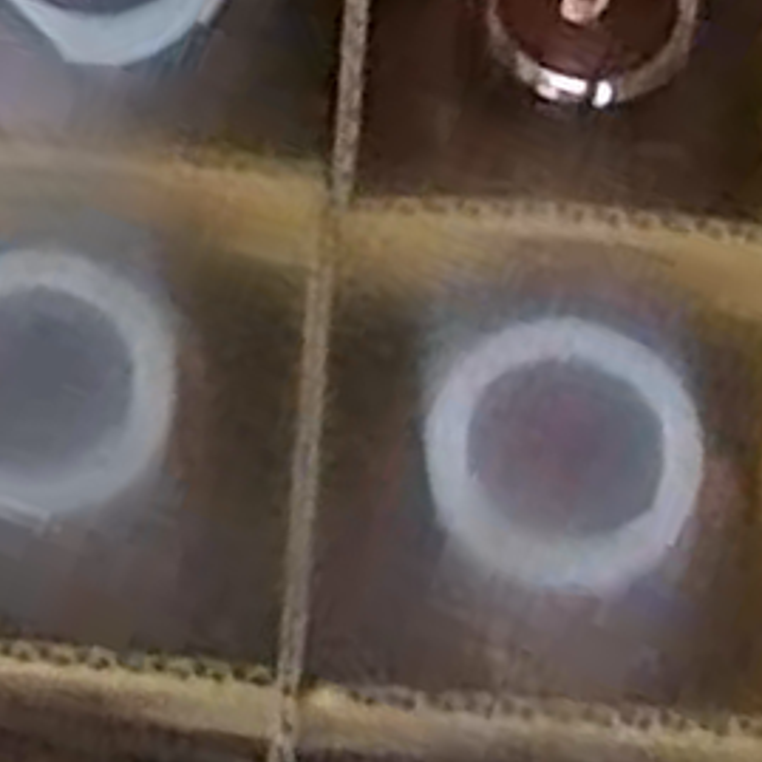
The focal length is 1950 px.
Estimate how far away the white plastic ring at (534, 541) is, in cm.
42.4
